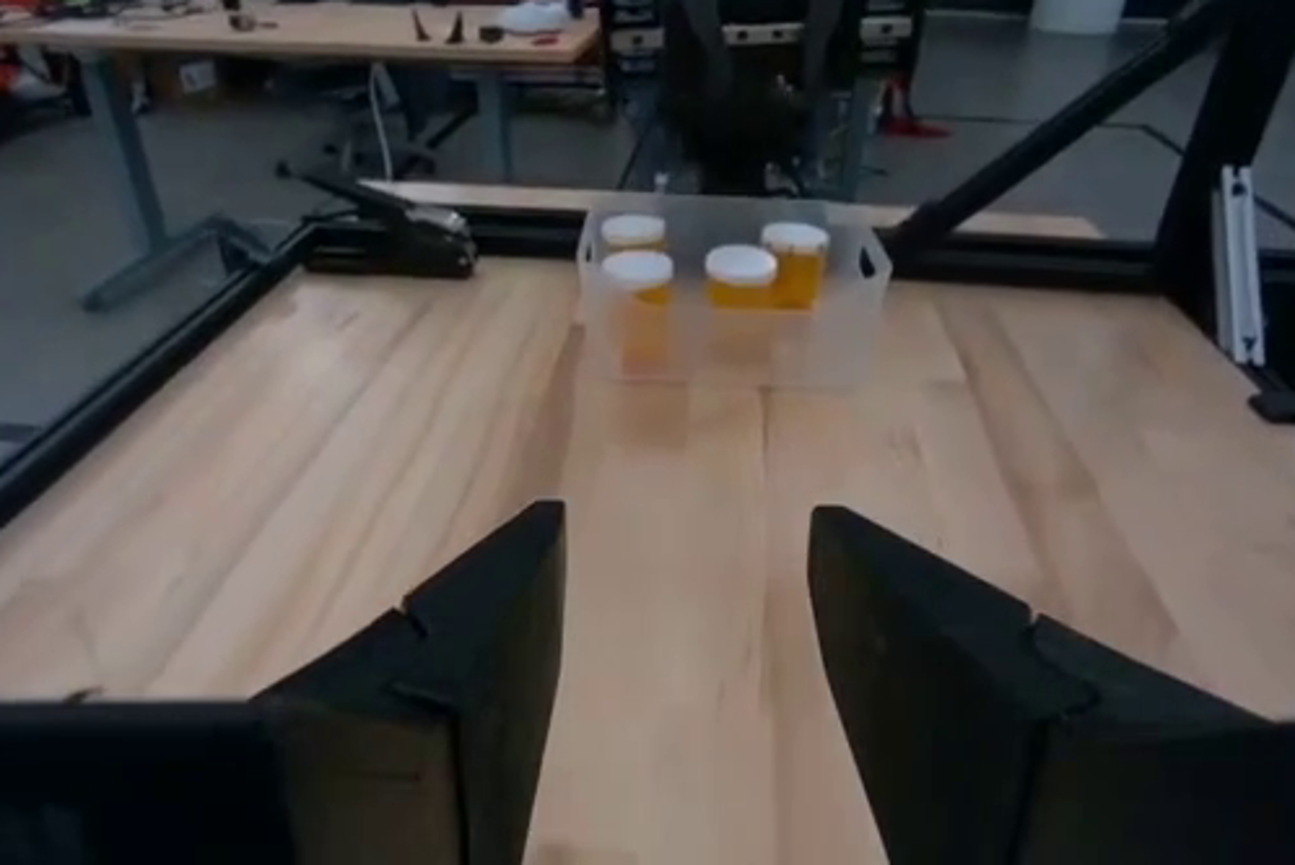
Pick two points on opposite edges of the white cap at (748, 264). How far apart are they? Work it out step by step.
Actual size ≈ 4.5 cm
Opposite edges: (707, 264), (777, 264)
Size in pixels = 777 - 707 = 70 px
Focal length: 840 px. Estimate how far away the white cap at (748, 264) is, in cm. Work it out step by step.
Depth = focal length × actual size / size in pixels = 840 × 4.5 / 70 = 54.0 cm
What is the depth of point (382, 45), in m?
2.01
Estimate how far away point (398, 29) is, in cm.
216.7
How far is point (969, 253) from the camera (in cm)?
69.8
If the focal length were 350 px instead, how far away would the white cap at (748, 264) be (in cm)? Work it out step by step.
Depth = focal length × actual size / size in pixels = 350 × 4.5 / 70 = 22.5 cm
